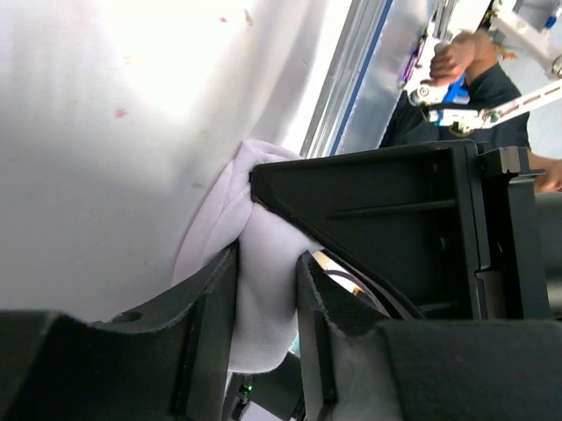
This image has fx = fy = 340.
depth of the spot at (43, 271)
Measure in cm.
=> About 8.0 centimeters
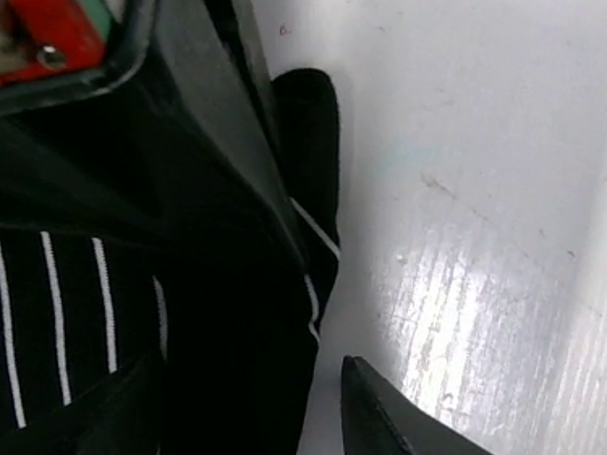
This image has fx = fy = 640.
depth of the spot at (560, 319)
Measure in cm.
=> About 15.1 centimeters
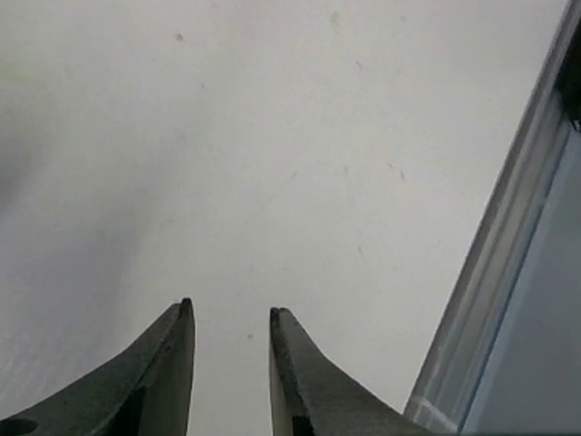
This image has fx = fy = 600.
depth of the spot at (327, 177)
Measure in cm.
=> About 32.5 centimeters
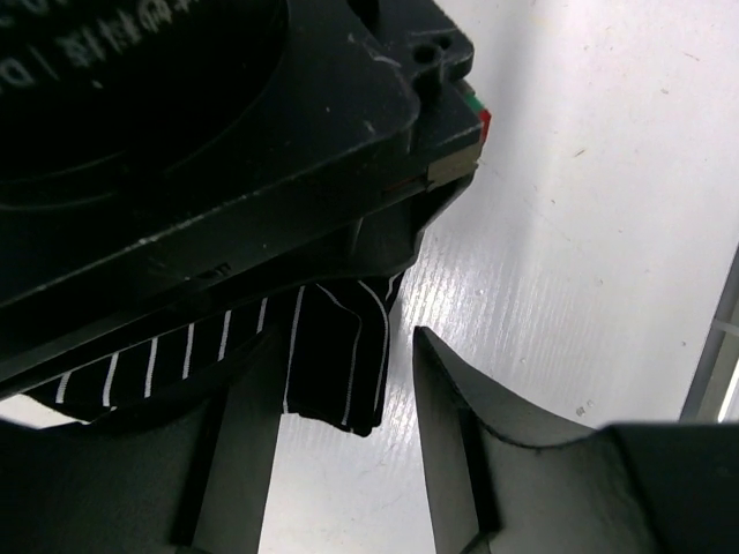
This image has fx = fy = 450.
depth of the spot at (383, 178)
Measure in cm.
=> About 6.4 centimeters
